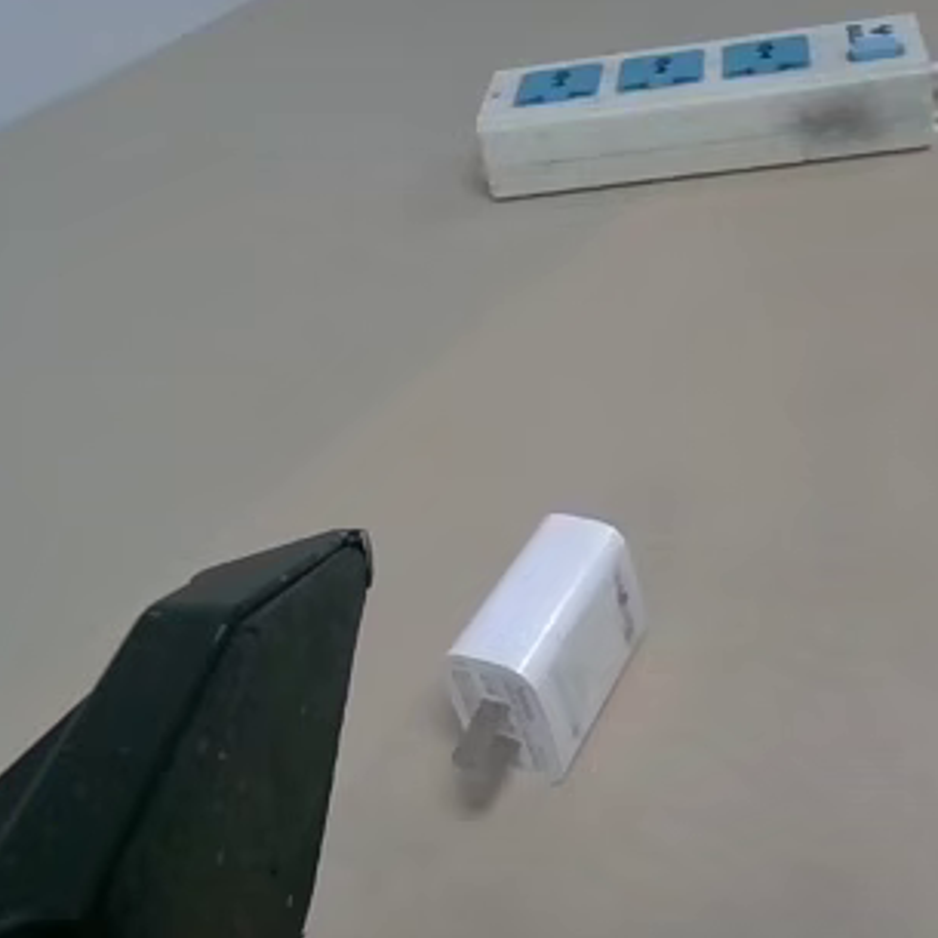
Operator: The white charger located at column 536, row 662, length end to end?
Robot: 6.0 centimeters
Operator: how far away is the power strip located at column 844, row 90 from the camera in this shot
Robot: 43.1 centimeters
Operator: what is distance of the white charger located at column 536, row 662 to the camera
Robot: 23.8 centimeters
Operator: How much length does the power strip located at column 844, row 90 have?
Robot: 16.4 centimeters
